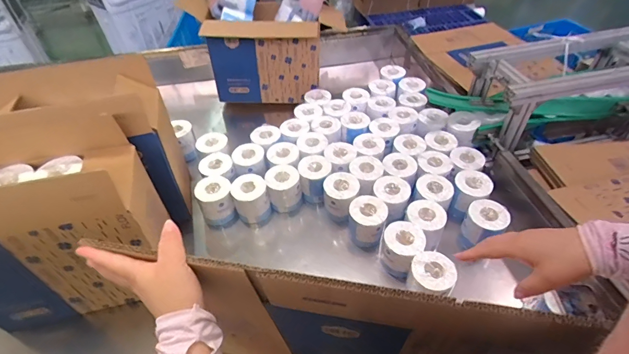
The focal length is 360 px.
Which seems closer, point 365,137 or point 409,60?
point 365,137

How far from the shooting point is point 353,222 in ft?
3.14

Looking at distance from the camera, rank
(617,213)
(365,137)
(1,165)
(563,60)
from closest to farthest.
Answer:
(1,165) → (617,213) → (365,137) → (563,60)

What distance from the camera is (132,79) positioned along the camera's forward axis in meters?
0.93

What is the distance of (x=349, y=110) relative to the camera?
4.316ft

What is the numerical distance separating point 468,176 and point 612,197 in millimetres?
345

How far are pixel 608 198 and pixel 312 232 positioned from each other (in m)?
0.79

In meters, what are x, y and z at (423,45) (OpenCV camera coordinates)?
(0.695, -0.842, 2.290)

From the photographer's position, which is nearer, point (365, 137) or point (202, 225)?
point (202, 225)

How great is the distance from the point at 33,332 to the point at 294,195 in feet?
2.36

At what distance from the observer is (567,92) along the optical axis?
3.711ft

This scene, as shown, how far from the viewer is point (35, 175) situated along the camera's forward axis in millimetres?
748

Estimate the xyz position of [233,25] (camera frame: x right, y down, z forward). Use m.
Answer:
(-0.280, -0.525, 1.246)

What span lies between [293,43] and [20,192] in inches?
37.72

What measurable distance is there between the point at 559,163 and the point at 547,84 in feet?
0.89

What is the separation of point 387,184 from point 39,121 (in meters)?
0.84

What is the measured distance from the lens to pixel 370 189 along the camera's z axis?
104.3 cm

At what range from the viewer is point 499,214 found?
949 millimetres

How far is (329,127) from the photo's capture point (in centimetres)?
123.8

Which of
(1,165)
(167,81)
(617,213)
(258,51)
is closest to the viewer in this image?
(1,165)

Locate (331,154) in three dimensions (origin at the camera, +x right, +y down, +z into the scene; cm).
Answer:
(5.2, -6.8, 110.6)

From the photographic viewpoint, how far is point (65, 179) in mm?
615

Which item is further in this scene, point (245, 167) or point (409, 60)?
point (409, 60)
